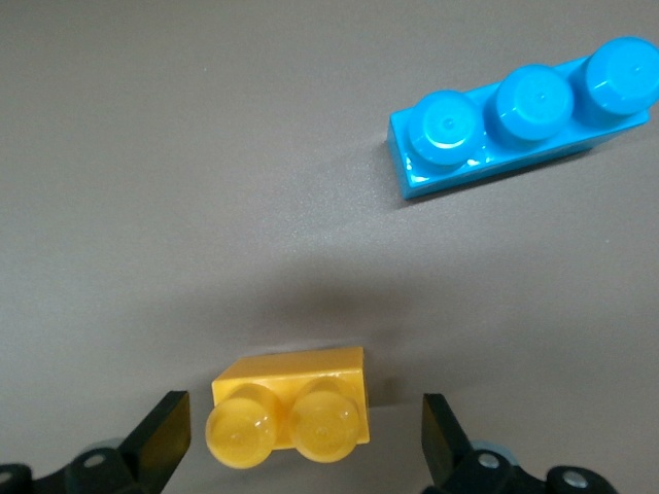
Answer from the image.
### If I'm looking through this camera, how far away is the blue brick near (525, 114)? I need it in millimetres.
135 mm from the camera.

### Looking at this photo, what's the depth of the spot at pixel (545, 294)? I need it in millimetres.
Roughly 189 mm.

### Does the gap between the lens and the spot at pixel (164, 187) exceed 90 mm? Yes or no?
yes

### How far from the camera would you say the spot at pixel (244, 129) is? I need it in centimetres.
Looks like 19.7 cm.

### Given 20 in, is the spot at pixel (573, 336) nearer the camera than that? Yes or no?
yes

